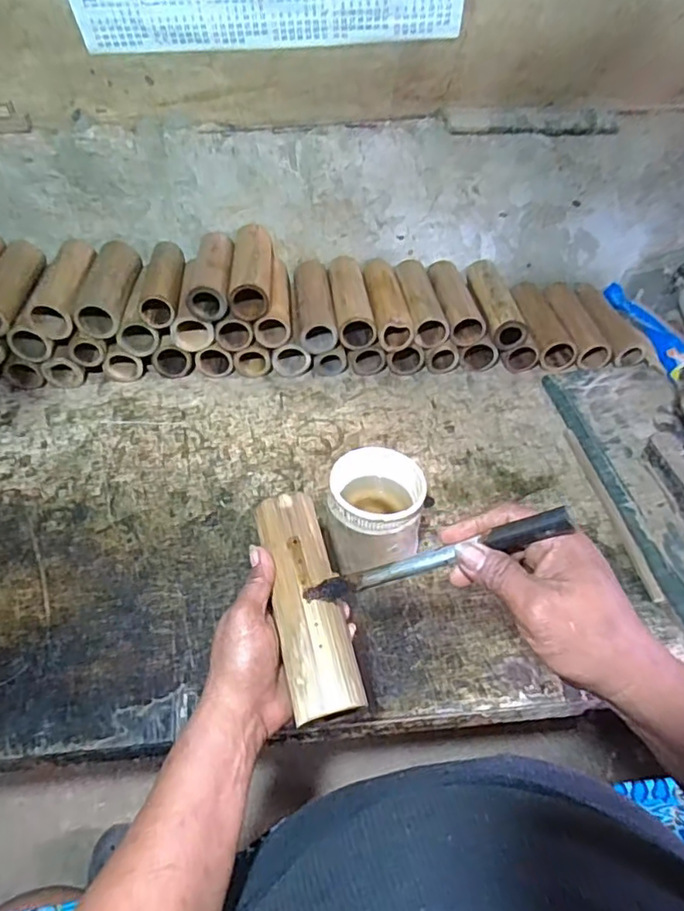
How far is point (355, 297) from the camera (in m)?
0.864
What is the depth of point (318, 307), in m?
0.875
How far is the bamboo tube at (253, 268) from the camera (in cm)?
84.3
